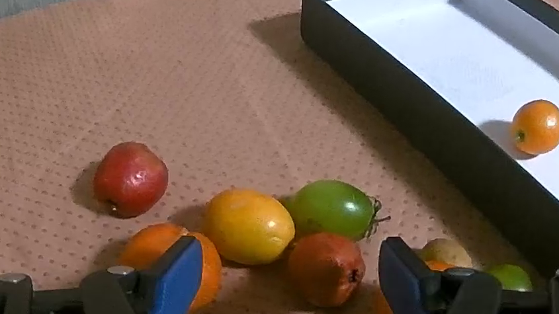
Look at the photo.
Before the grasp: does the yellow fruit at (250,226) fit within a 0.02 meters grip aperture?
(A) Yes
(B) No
B
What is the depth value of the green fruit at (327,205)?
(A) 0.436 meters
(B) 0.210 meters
B
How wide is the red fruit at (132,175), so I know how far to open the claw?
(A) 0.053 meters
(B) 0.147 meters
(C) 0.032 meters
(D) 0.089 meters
C
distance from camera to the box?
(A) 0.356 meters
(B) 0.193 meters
A
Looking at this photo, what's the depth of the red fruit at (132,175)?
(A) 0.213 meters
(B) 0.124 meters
A
